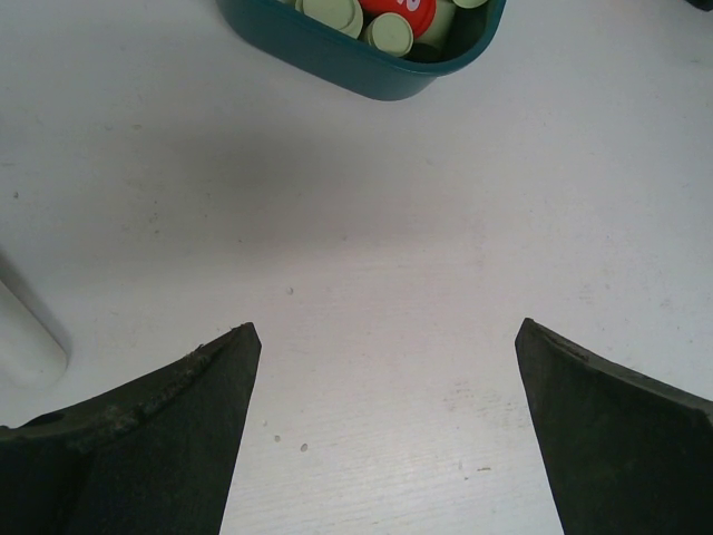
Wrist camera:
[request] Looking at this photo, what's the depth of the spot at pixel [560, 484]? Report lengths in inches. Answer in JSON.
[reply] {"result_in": 4.3}
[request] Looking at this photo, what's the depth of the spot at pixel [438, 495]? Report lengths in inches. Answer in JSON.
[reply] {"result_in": 10.8}
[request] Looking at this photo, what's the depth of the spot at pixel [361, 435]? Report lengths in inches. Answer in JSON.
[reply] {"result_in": 10.3}
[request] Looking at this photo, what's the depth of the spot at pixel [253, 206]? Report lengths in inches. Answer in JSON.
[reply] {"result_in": 9.9}
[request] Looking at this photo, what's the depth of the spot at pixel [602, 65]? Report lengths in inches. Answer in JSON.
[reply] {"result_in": 12.8}
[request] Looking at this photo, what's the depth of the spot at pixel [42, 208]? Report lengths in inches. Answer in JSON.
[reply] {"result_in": 8.8}
